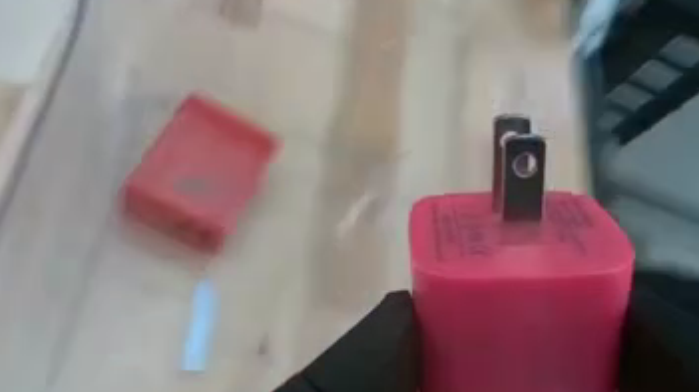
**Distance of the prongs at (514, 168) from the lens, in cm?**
approx. 10.0cm

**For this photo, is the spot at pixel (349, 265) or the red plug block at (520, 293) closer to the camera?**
the red plug block at (520, 293)

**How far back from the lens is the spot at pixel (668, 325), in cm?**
approx. 8.3cm

